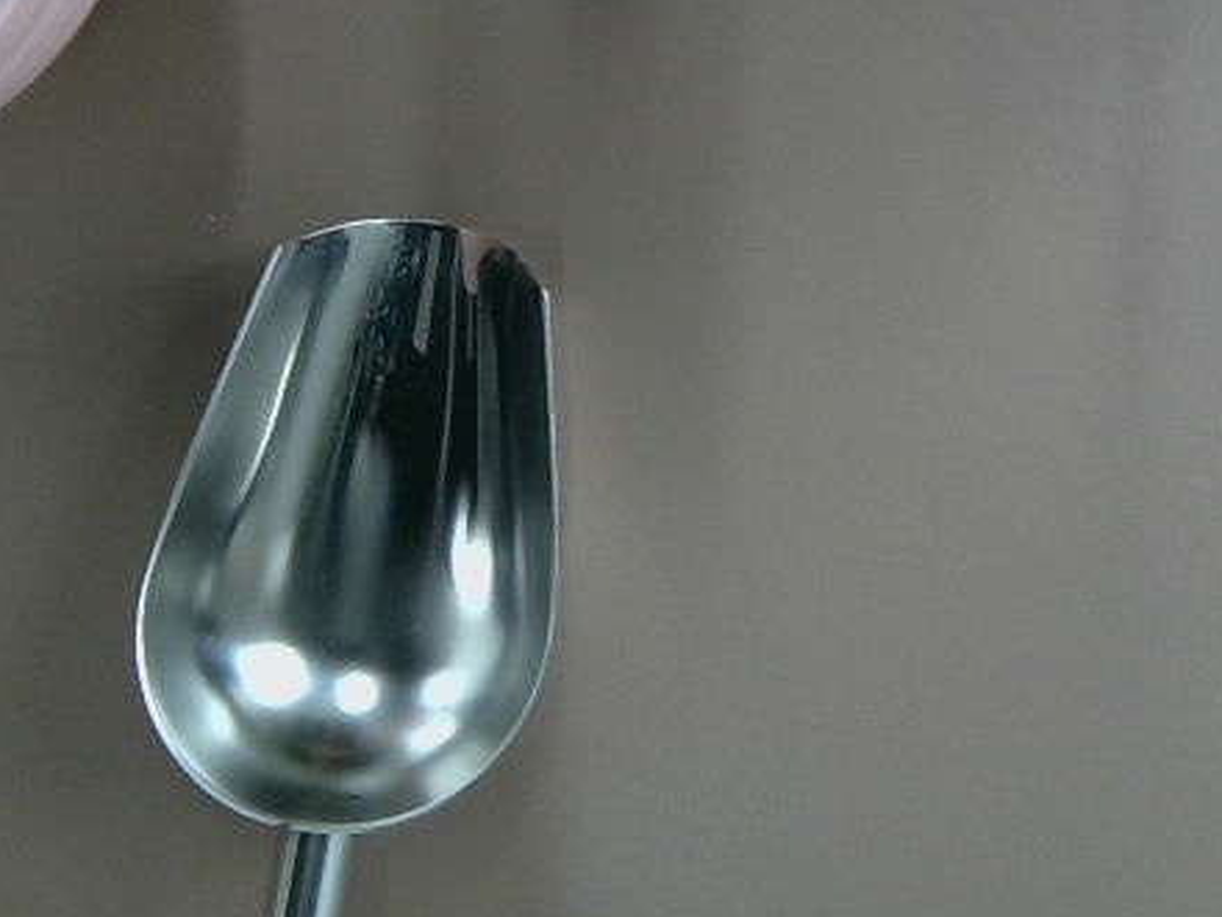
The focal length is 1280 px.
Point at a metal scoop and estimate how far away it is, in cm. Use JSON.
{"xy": [345, 601], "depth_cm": 31.9}
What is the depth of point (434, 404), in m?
0.327
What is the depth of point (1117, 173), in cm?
35.2
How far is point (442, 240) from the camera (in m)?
0.337
